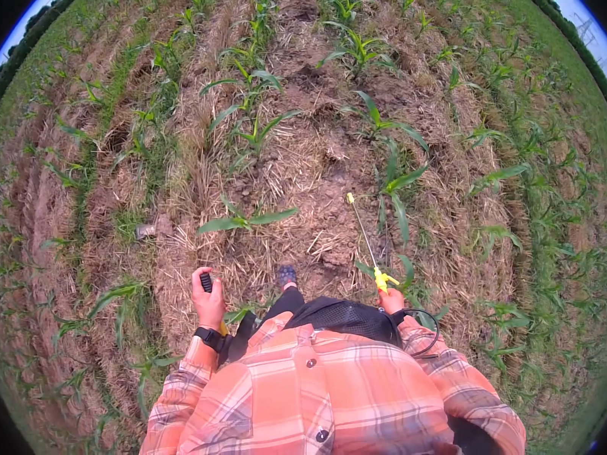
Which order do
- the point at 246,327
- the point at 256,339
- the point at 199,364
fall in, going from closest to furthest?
the point at 199,364
the point at 256,339
the point at 246,327

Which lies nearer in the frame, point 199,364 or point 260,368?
point 260,368

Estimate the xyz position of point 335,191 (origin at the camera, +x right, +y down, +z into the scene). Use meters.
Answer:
(0.172, -0.195, 1.252)

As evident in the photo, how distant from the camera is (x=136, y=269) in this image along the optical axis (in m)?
1.196

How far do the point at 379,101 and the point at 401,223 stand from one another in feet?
3.292

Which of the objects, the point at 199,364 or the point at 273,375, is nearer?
the point at 273,375

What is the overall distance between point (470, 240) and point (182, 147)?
1954 mm

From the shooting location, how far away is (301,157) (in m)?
1.328

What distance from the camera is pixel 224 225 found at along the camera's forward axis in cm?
102.1

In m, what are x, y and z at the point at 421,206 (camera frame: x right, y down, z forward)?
(0.692, -0.129, 1.242)

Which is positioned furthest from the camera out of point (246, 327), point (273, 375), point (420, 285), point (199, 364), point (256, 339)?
point (420, 285)

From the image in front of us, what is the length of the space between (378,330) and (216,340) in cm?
31.1

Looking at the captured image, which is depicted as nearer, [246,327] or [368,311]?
[368,311]

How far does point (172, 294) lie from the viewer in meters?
1.157

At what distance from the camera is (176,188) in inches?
48.02

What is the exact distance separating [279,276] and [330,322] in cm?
85.7

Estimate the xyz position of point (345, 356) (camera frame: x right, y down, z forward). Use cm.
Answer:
(4.7, 14.4, 22.9)

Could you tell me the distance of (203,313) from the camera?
0.404 m

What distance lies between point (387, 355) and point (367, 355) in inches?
1.02

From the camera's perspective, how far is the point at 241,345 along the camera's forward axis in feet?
1.446

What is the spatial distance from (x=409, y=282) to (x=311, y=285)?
502 millimetres

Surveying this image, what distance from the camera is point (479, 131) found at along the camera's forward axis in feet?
3.686

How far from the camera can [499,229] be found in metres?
1.069
